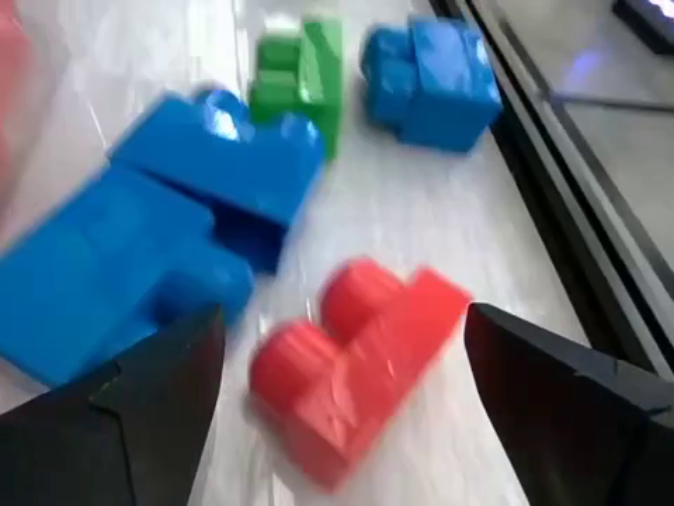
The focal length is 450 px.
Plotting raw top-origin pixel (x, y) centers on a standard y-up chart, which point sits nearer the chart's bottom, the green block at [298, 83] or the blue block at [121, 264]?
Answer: the green block
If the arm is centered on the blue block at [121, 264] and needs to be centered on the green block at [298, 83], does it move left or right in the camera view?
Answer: right
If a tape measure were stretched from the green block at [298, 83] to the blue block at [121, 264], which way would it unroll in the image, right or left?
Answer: left
